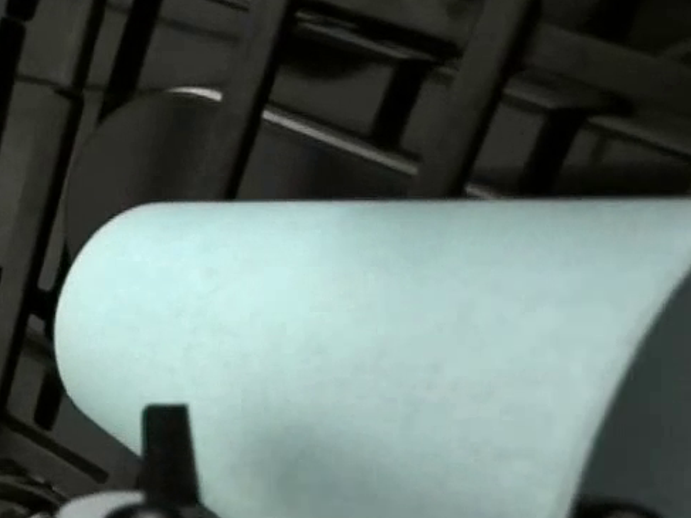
(1) If I'm looking through this camera, how far away is the point at pixel (x=356, y=361) in cm? No need to be exact.
Solution: 16cm.
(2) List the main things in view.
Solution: pale blue-green rounded object, dark bars or slats, part of a gripper
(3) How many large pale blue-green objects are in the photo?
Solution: There is one large pale blue-green object.
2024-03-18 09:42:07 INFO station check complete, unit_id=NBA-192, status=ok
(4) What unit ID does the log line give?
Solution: The unit ID in the log line is NBA-192.
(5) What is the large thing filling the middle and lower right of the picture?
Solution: It is a smooth, pale blue-green object with a rounded left end.
